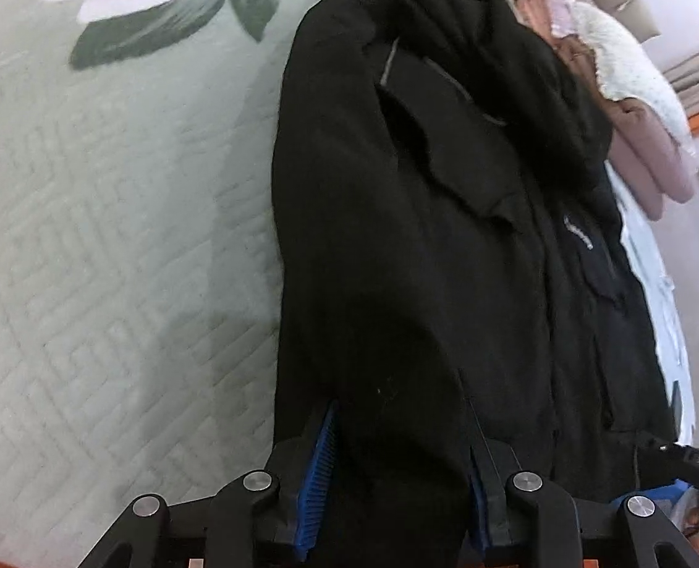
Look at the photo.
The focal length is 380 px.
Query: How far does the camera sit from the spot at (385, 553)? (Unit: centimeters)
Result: 8.0 centimeters, roughly.
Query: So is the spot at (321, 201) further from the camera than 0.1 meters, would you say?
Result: yes
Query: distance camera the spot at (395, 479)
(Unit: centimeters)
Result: The camera is 8.8 centimeters from the spot at (395, 479).
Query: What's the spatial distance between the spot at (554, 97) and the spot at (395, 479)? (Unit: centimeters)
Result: Around 34.4 centimeters, point to point.
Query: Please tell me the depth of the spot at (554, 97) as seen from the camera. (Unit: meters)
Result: Estimated at 0.283 meters.
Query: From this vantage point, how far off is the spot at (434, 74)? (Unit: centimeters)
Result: I'd say 28.1 centimeters.
